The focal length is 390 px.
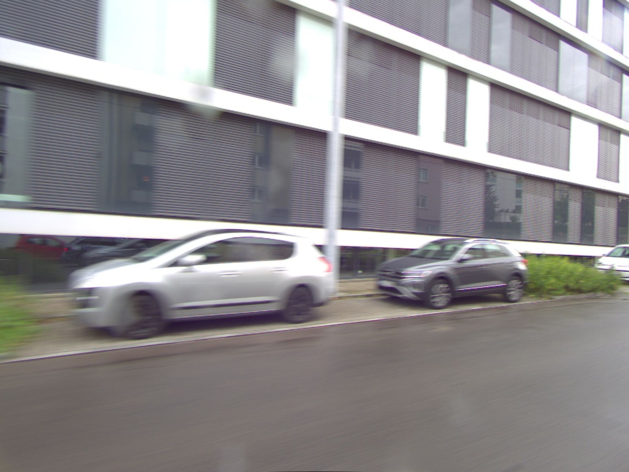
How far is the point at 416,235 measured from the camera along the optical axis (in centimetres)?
1471

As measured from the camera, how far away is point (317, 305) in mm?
8224

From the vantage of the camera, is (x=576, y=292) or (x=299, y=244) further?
(x=576, y=292)

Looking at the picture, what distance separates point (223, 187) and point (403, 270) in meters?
5.77

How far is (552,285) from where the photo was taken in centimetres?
1111

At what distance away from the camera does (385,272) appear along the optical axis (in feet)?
29.8

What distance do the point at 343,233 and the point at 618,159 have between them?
2063cm

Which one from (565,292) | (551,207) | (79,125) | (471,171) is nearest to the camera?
(79,125)

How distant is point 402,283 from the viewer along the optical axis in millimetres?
8573

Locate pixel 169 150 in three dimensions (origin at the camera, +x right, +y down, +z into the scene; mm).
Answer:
(-3954, -2222, 10605)

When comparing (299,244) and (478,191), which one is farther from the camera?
(478,191)

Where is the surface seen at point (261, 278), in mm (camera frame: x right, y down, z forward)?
(-908, 690, 6584)

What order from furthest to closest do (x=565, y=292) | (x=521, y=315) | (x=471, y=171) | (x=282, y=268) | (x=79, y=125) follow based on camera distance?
(x=471, y=171) → (x=565, y=292) → (x=79, y=125) → (x=521, y=315) → (x=282, y=268)

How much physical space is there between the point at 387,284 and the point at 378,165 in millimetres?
6215

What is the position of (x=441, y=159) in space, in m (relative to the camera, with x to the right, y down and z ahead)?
(5.17, -3.01, 15.76)

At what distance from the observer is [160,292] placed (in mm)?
5797

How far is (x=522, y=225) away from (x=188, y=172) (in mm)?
15611

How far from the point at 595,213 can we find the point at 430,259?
19020 millimetres

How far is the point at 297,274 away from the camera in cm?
691

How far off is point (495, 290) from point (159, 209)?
9.66 metres

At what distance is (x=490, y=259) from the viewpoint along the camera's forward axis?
9.52 m

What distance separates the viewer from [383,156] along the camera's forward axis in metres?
14.3

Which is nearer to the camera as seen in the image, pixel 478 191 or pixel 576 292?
pixel 576 292
